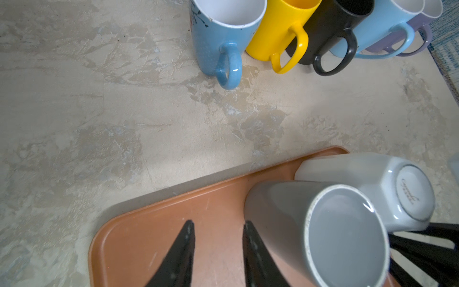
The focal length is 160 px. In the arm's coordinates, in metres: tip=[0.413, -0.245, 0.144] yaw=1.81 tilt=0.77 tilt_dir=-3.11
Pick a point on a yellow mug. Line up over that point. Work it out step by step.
Yellow mug: pixel (287, 14)
Where the gripper would land: (200, 208)
Error right in the picture ≈ 0.091 m
Error up in the picture ≈ 0.208 m
Picture right, in the arm's axes = (cos(yaw), sin(yaw)) = (cos(1.81), sin(1.81)) = (-0.237, 0.972)
Picture up, in the arm's axes = (-sin(yaw), cos(yaw)) = (-0.972, -0.237)
Move = error right × picture right + error up × picture up = 0.091 × (-0.237, 0.972) + 0.208 × (-0.972, -0.237) = (-0.224, 0.039) m
New position = tip + move = (0.413, -0.245) + (-0.224, 0.039) = (0.189, -0.206) m
Distance to move = √((-0.224)² + 0.039²) = 0.227 m
Already lined up (within 0.02 m)? 0.227 ≥ 0.02, so no
